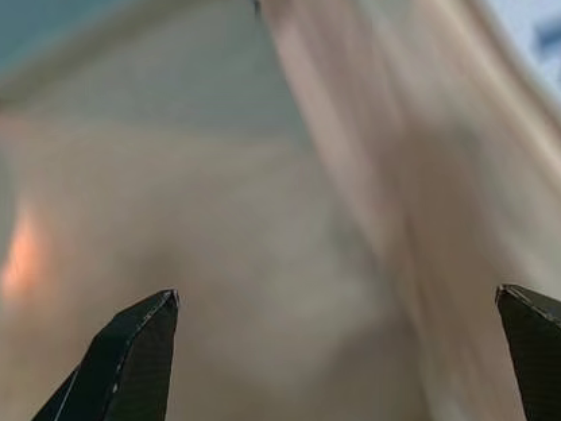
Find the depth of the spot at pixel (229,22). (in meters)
0.867 m
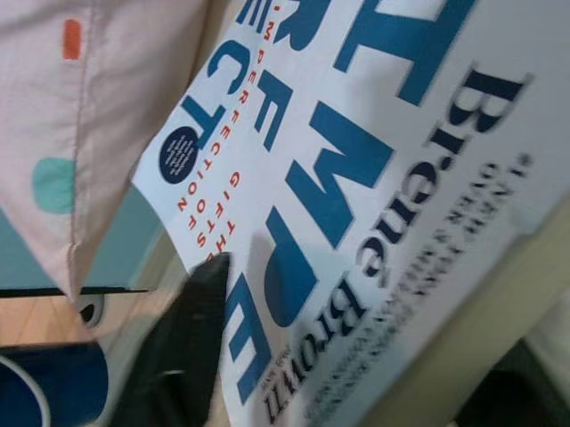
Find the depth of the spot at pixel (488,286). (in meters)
0.067 m
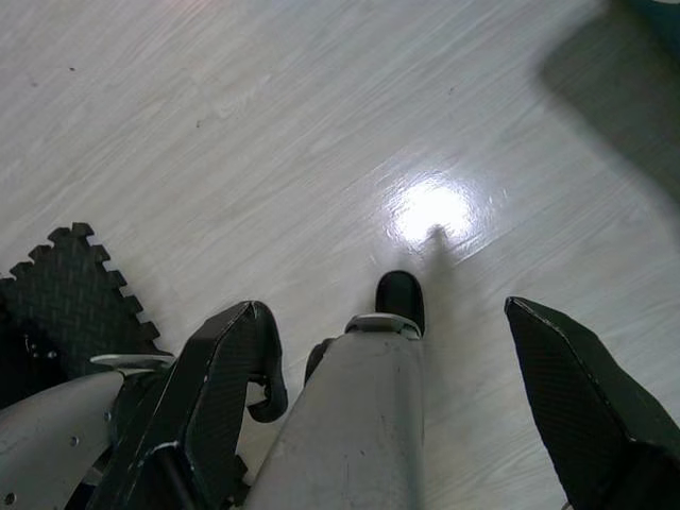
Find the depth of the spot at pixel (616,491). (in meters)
0.070 m
